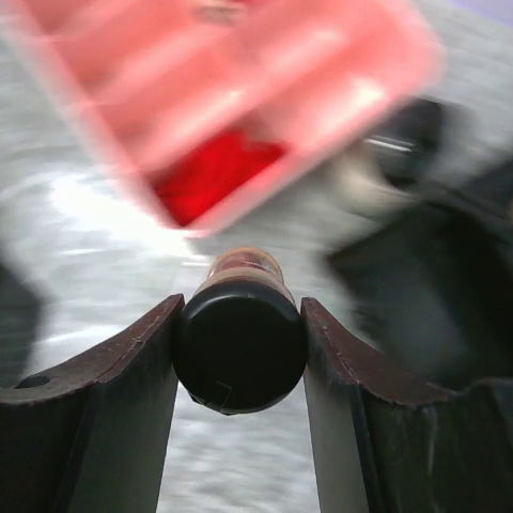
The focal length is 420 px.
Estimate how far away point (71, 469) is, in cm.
6.3
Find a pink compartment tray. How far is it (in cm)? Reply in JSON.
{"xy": [154, 77], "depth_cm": 30.8}
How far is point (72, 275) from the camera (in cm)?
36.2
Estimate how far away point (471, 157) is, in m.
0.381
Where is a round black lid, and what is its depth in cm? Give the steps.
Pixel: (239, 357)
Edges: (239, 280), (239, 413)
Size in pixels = 413 - 280 = 133 px
Real size ≈ 4.2 cm
Depth = focal length · real size / size in pixels = 420 · 4.2 / 133 = 13.3 cm
